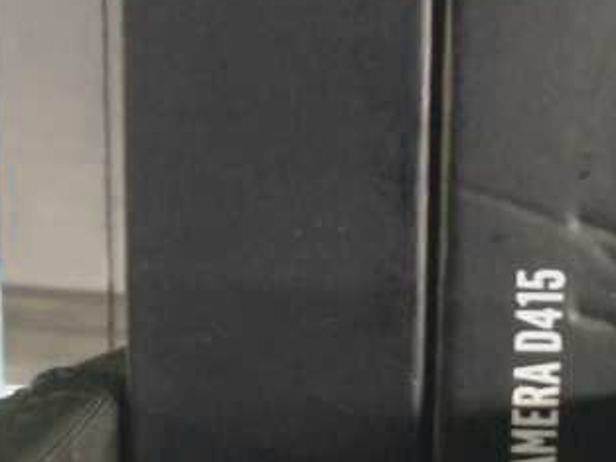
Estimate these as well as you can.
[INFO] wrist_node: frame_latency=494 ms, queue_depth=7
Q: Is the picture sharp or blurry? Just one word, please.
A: Blurry
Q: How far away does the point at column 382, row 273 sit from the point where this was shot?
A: roughly 0.111 m
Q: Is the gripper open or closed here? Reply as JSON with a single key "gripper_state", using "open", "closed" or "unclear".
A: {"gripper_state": "unclear"}
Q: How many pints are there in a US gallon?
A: There are 8 US pints in one US gallon.
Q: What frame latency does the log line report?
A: 494 ms
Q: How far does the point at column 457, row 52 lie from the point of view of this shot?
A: roughly 0.105 m
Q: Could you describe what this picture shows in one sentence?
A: A close-up of dark, box-like surfaces side by side, with white lettering on the right one and a pale background and some dark material on the left.
